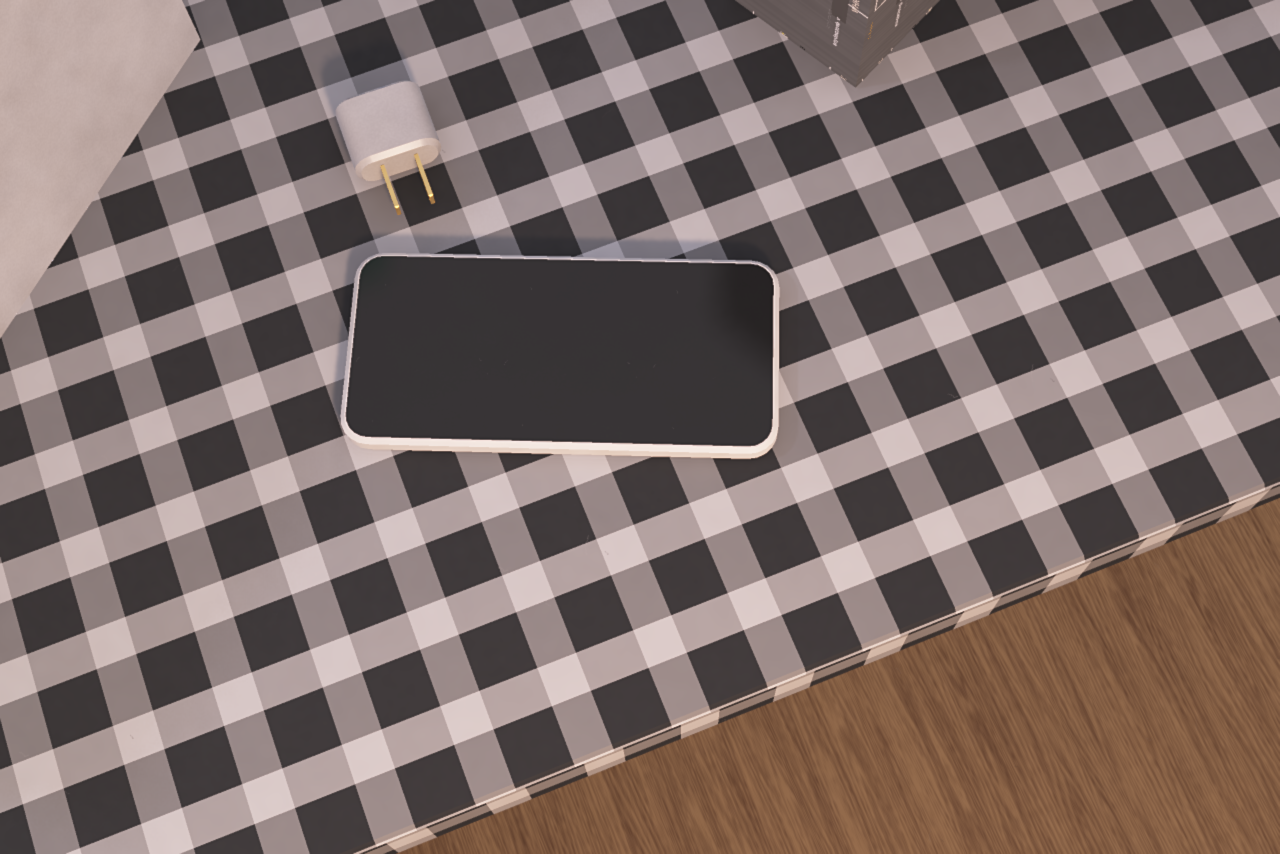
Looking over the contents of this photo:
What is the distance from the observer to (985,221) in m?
0.612

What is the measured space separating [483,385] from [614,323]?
5.0 centimetres

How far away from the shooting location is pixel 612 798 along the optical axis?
1.319 metres

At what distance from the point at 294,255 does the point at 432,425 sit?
8.8cm

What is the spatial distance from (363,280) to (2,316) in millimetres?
127

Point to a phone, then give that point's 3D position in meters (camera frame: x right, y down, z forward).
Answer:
[563,355], at (-0.026, -0.025, 0.589)

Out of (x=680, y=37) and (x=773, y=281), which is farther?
(x=680, y=37)

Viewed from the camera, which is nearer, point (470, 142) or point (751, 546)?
point (751, 546)

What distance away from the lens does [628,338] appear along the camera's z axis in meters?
0.590

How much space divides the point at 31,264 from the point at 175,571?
0.410 ft

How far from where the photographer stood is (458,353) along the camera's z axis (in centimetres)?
59.0

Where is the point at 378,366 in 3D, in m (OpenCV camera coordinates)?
(-0.090, -0.021, 0.589)

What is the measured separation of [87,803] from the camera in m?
0.547

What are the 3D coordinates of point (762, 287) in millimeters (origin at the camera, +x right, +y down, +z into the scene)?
(43, -49, 596)

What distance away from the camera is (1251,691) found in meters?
1.337

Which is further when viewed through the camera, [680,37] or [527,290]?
[680,37]

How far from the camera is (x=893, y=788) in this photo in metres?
1.317

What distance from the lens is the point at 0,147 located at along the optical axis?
557 mm
